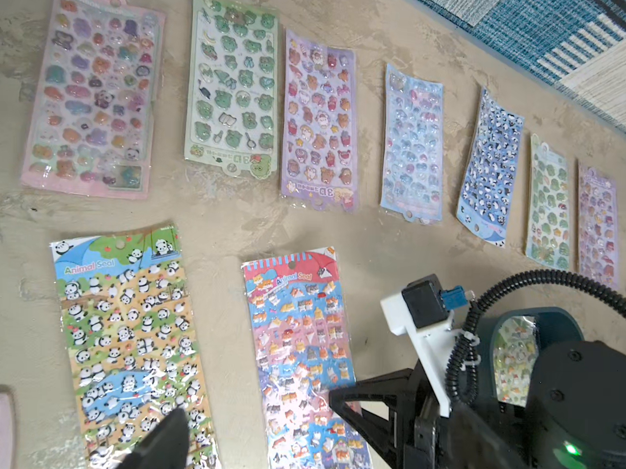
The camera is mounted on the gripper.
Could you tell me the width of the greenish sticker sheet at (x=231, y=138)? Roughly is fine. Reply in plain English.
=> Around 9 centimetres across.
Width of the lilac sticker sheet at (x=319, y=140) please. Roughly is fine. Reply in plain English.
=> It measures about 9 centimetres.
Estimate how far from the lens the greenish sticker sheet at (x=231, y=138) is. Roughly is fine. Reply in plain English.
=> I'd estimate 35 centimetres.
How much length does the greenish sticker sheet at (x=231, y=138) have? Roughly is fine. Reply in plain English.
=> 20 centimetres.
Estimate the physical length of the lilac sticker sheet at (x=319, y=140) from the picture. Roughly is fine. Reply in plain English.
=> Approximately 20 centimetres.
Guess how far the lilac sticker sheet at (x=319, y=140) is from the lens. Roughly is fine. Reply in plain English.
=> Around 39 centimetres.
